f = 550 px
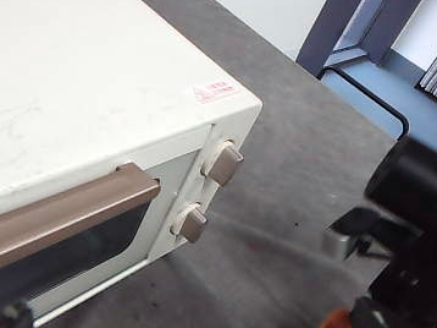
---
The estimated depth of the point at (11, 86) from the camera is 13.2 inches.
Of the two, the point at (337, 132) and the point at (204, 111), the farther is the point at (337, 132).
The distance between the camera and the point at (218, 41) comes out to 40.1 inches.
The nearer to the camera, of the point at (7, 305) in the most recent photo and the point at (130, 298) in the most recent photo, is the point at (7, 305) in the most recent photo.
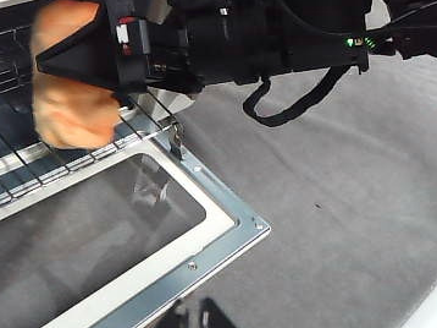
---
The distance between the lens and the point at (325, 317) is 18.8 inches.
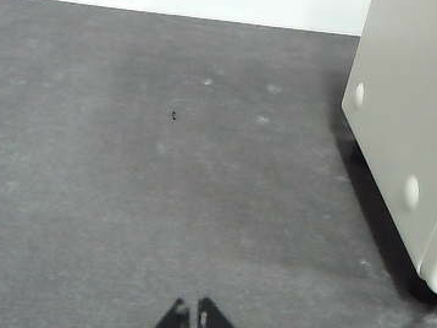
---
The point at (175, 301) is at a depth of 11.0 inches.
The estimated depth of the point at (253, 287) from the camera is 11.8 inches.
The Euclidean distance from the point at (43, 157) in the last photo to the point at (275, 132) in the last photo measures 7.4 inches.
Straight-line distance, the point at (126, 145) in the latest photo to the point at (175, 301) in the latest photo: 6.5 inches.
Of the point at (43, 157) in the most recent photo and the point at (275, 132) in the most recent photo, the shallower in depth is the point at (43, 157) in the most recent photo.
